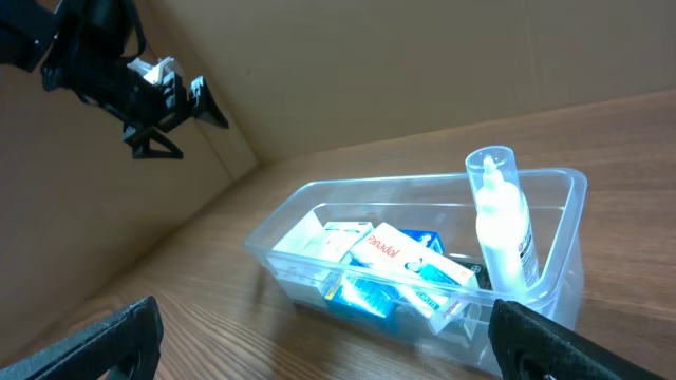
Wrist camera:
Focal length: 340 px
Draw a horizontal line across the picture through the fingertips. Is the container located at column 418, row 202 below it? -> No.
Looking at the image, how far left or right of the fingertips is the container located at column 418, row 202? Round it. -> The lateral move that lines the hand up with the container is 9 centimeters to the right.
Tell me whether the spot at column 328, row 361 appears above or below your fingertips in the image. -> The spot at column 328, row 361 appears below the fingertips in the image.
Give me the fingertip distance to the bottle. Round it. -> The gap between the jaw tips and the bottle is about 17 centimeters.
